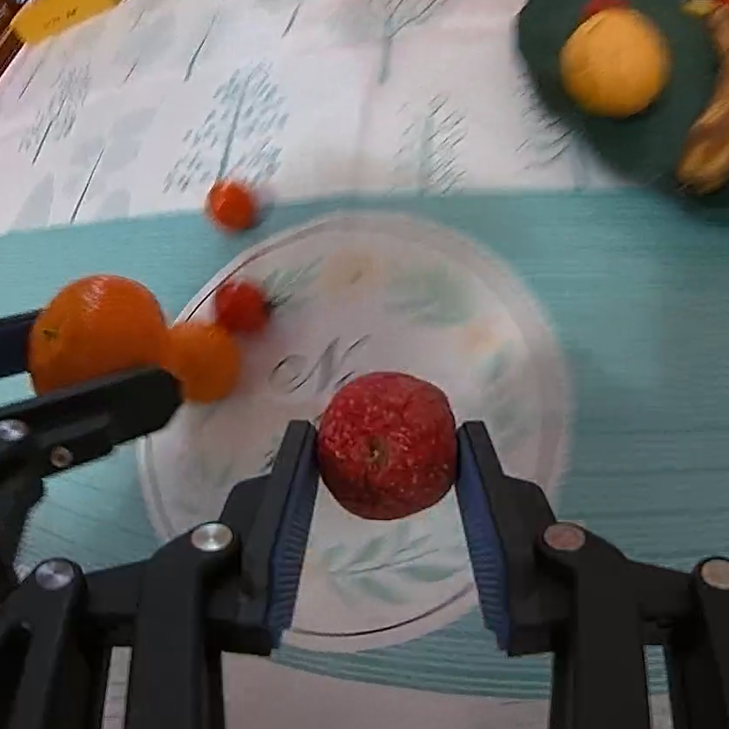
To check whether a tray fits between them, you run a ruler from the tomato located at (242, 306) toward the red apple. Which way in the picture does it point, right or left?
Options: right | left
right
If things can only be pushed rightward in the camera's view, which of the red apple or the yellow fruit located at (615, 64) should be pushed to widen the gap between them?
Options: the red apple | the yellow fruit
the yellow fruit
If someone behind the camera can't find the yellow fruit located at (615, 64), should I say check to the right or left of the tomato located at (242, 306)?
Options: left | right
right
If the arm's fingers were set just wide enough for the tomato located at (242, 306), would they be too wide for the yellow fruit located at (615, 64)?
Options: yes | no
no
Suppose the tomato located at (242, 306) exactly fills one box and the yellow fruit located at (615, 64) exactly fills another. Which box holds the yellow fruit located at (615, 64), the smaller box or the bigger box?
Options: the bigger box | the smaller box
the bigger box
